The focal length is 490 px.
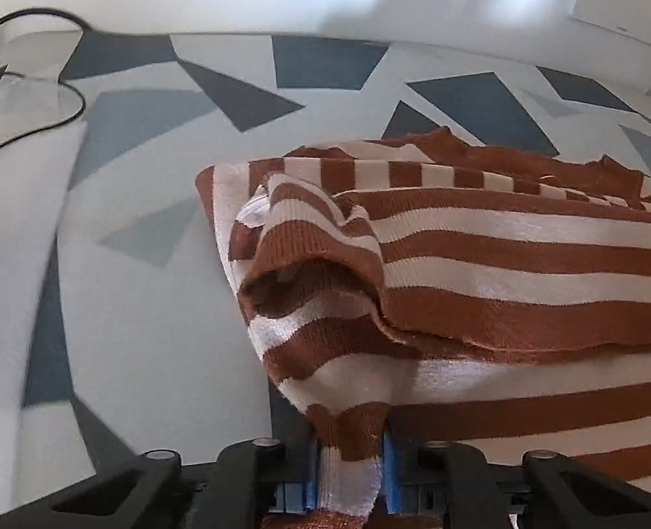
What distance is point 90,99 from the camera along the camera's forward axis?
32.0 centimetres

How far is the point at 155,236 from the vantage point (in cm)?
22.7

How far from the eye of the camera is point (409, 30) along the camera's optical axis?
42.7 centimetres

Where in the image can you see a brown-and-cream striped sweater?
(578, 280)

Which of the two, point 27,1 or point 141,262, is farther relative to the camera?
point 27,1

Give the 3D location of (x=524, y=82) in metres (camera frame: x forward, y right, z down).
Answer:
(0.406, 0.182, -0.174)

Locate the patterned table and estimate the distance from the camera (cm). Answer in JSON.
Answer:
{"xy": [141, 137], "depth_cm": 28.5}

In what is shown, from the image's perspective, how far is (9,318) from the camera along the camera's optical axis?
0.19 m

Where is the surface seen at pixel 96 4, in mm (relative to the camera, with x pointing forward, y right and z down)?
(371, -215, -247)

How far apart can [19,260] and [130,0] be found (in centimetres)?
29.3

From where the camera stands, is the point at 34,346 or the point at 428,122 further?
the point at 428,122

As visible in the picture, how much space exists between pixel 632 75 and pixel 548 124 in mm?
231

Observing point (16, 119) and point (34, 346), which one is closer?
point (34, 346)

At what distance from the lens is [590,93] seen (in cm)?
42.3

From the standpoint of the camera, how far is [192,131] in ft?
0.96

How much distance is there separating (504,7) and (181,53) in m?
0.31

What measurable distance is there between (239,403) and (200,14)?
0.37m

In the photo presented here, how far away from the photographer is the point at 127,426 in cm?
16.1

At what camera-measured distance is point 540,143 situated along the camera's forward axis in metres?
0.33
